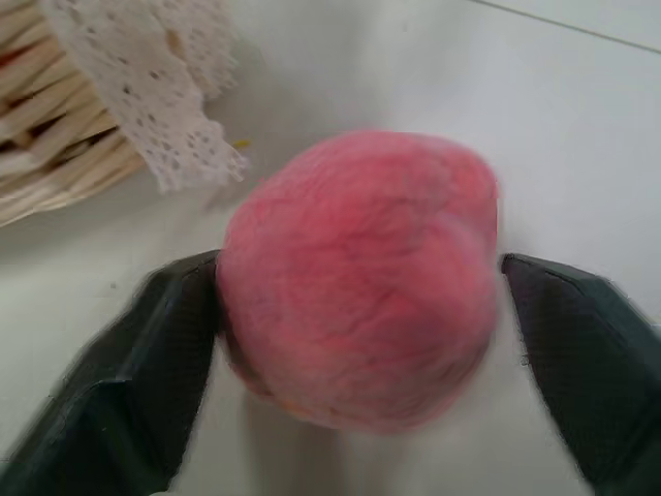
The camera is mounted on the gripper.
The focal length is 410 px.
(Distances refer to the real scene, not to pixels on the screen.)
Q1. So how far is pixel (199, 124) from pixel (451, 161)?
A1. My estimate is 0.075 m.

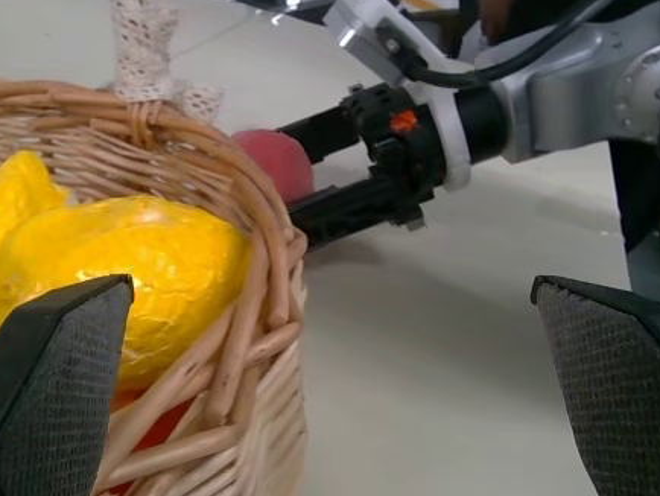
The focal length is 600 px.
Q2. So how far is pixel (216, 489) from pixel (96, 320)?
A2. My estimate is 0.054 m.

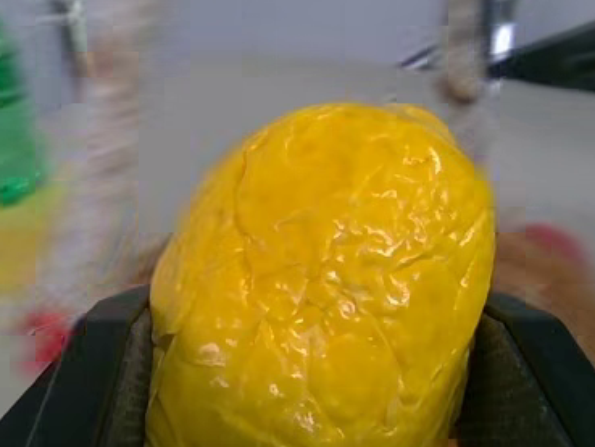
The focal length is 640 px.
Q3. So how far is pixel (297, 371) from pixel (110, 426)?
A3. My estimate is 0.021 m.

